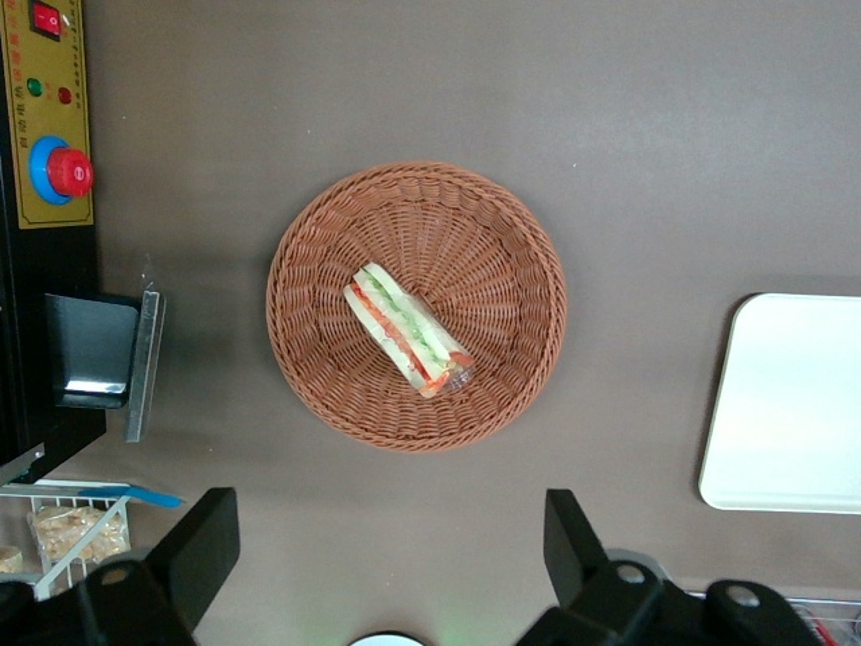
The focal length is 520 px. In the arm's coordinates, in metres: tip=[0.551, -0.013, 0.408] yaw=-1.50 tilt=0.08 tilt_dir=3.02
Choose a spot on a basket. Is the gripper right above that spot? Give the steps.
Basket: at (452, 236)
Spot straight below the gripper: (426, 287)
Gap right in the image ≈ 0.028 m
Gap up in the image ≈ 0.052 m
Image right, in the arm's axes = (cos(yaw), sin(yaw)) = (cos(-1.50), sin(-1.50)) = (0.071, -0.997)
Image up, in the arm's axes = (-sin(yaw), cos(yaw)) = (0.997, 0.071)
Move = gap right × image right + gap up × image up = 0.028 × (0.071, -0.997) + 0.052 × (0.997, 0.071) = (0.054, -0.024) m
Target = tip + move = (0.551, -0.013) + (0.054, -0.024) = (0.605, -0.037) m
Length of the move = √(0.054² + (-0.024)²) = 0.059 m
Lined up (within 0.02 m)? 0.059 ≥ 0.02, so no
